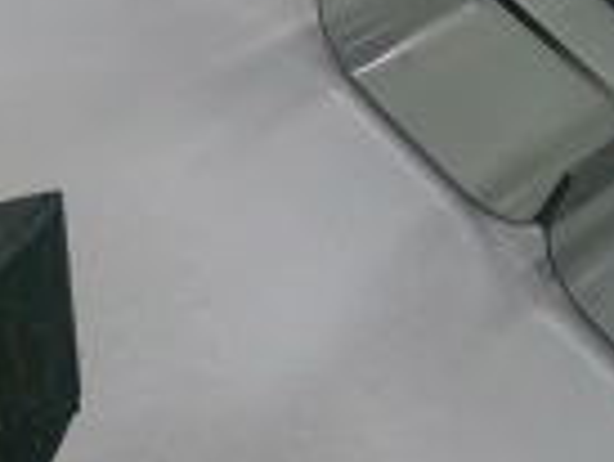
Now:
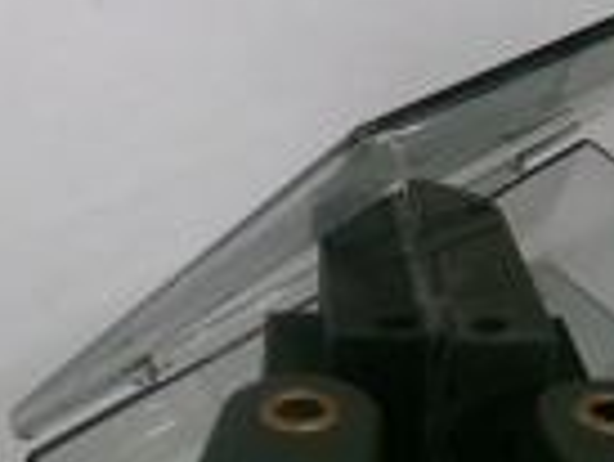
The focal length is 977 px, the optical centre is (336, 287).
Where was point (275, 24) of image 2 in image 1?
out of view
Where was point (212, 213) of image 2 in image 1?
out of view
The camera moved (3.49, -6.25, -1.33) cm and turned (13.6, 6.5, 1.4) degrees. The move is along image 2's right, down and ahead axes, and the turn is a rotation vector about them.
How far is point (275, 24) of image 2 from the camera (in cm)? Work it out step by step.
Same point in image 1: out of view, so can't triangulate
Depth ~ 36.6 cm
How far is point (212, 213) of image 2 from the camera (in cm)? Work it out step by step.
Same point in image 1: out of view, so can't triangulate
Depth ~ 29.1 cm
